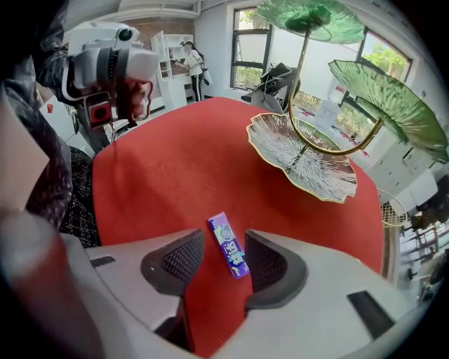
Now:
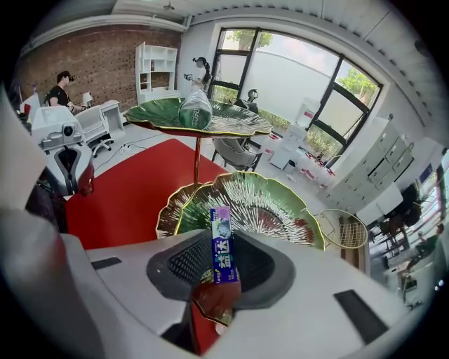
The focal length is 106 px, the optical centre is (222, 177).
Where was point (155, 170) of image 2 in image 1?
[211, 114]
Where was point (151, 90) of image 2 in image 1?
[173, 78]
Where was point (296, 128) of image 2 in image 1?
[329, 103]
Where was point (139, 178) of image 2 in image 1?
[194, 120]
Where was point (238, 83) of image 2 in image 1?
[261, 62]
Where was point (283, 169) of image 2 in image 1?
hidden
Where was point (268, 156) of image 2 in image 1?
hidden
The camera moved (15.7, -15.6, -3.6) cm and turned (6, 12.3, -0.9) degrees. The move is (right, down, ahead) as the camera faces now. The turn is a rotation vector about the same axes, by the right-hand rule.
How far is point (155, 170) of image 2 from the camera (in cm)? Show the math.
Match in image 1: (211, 114)
Lens distortion: too large to triangulate
Depth: about 38.1 cm
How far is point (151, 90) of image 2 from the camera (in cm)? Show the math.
Match in image 1: (173, 78)
Lens distortion: too large to triangulate
Depth: about 202.3 cm
